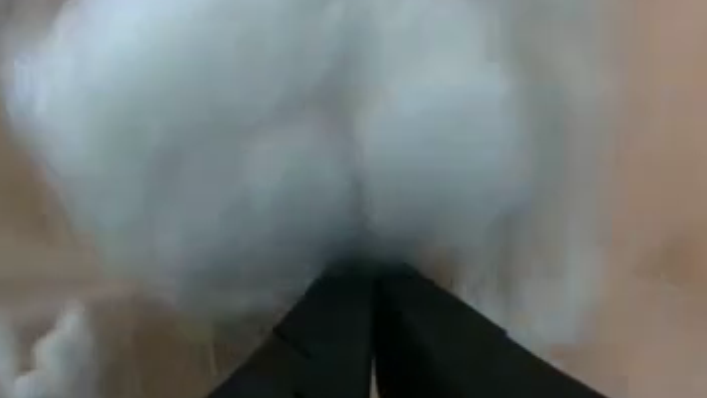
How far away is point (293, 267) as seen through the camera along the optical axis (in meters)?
0.098

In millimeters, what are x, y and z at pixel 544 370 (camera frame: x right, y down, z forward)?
(19, 17, 69)

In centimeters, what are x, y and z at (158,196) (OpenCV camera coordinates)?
(-2.8, 0.0, 9.1)

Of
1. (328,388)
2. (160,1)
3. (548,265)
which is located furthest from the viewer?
(548,265)

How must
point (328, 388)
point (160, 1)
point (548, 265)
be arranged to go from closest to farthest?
point (328, 388) < point (160, 1) < point (548, 265)

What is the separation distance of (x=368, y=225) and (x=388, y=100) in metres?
0.019

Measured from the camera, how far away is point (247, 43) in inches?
3.51

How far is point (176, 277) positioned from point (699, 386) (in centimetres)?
10.9

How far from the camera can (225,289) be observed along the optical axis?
99 millimetres

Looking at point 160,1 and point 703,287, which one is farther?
point 703,287

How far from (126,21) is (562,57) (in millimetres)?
91

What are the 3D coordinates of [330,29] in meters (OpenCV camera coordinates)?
(-0.003, -0.024, 0.093)

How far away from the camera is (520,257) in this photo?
5.06 inches

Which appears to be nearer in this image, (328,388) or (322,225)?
(328,388)

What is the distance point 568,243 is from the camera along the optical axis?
0.134m

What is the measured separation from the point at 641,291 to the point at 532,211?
1.17 inches

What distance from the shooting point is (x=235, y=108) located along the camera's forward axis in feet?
0.294

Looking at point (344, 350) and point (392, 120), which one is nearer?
point (344, 350)

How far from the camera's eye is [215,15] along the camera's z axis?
88 mm

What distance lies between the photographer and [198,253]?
9.5cm

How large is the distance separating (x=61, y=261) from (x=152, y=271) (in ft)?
0.055

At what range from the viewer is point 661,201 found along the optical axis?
0.142 meters
